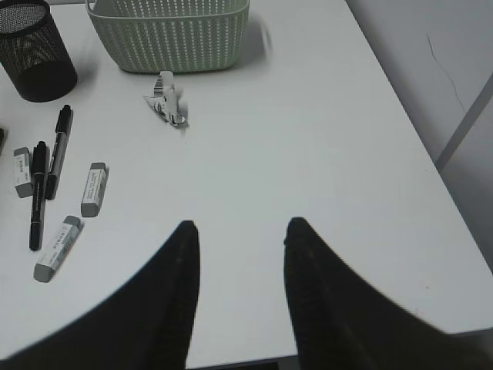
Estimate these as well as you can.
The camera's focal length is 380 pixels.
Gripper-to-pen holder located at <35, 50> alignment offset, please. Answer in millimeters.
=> Left: 227 mm / up: 20 mm
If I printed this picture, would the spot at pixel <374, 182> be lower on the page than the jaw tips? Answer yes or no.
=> No
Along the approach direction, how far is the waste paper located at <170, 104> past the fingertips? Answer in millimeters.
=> About 336 mm
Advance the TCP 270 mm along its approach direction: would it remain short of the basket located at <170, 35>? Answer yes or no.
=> Yes
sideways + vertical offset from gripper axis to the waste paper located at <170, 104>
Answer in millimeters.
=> Left: 80 mm / down: 39 mm
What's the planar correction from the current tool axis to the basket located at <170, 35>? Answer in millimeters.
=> Left: 80 mm / up: 34 mm
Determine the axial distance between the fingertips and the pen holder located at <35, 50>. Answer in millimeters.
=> About 349 mm
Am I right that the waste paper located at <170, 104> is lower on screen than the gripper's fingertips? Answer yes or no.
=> No
